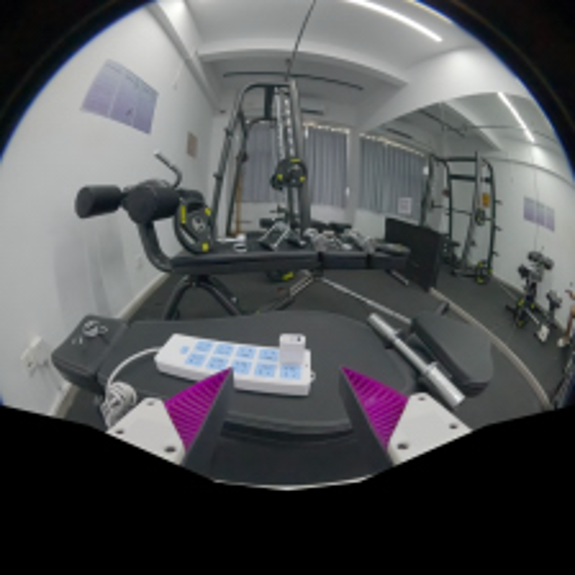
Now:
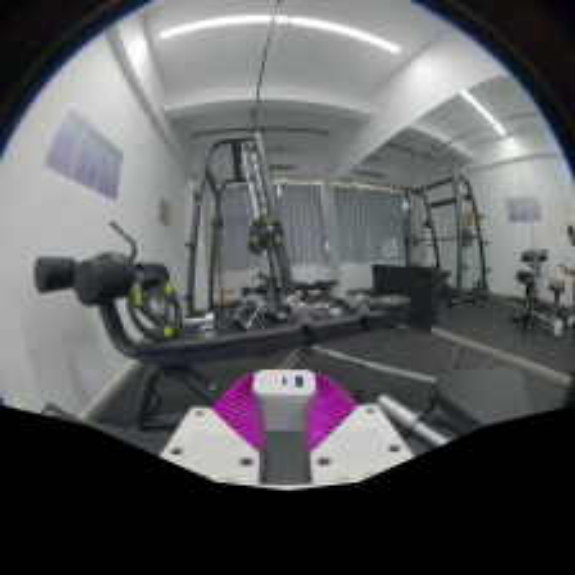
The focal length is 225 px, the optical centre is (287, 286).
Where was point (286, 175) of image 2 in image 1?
[314, 120]
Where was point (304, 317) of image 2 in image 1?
[320, 246]
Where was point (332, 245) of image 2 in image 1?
[351, 191]
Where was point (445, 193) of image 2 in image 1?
[467, 170]
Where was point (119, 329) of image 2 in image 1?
[155, 247]
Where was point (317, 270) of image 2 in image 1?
[333, 212]
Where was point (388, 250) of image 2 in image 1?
[403, 206]
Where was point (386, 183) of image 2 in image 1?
[412, 145]
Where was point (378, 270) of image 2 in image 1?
[391, 223]
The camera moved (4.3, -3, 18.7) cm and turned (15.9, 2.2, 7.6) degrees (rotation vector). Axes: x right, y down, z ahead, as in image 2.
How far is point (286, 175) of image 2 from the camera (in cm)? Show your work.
Match in image 1: (314, 120)
Lens distortion: too large to triangulate
Depth by eye ≈ 417.8 cm
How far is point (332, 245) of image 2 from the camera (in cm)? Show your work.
Match in image 1: (351, 191)
Lens distortion: too large to triangulate
Depth by eye ≈ 457.8 cm
